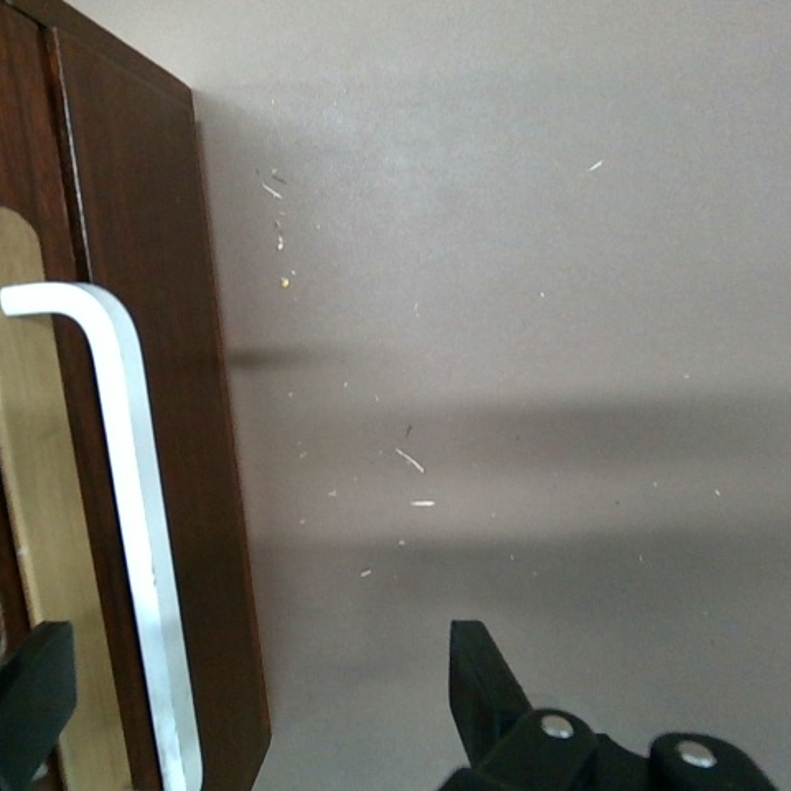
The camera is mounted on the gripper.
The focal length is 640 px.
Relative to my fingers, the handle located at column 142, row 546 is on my left.
